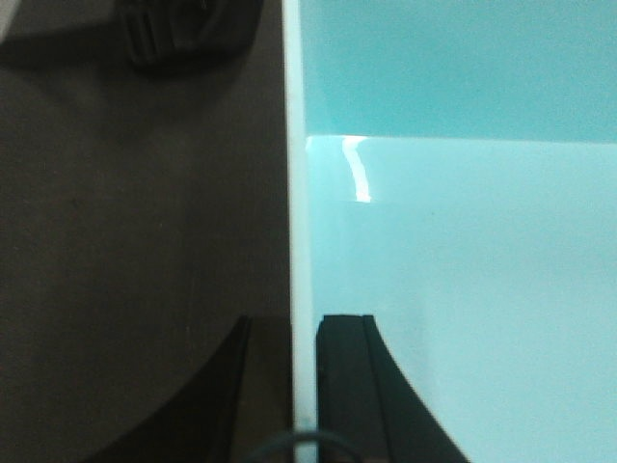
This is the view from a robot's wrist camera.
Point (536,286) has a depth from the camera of 21 centimeters.
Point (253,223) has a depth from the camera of 44 centimeters.
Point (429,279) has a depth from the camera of 21 centimeters.
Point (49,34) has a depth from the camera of 56 centimeters.
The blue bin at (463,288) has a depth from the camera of 21 centimeters.
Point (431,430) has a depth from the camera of 7 centimeters.
